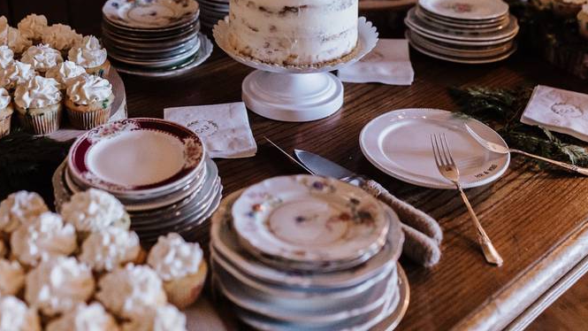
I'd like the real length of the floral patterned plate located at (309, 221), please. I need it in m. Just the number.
0.16
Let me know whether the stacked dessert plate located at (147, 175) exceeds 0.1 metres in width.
Yes.
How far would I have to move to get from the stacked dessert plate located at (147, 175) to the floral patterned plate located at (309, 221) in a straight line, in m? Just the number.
0.21
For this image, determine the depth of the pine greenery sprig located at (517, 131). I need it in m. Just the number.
1.46
